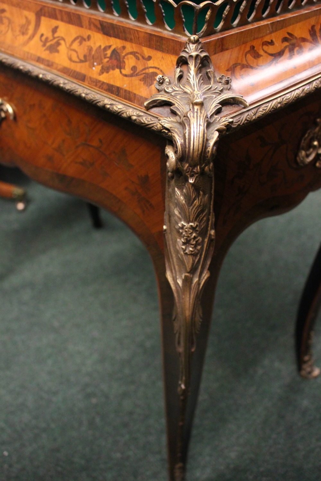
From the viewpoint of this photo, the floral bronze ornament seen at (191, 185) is 59.8 centimetres away.
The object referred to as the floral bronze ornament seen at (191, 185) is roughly 33.0 centimetres long.
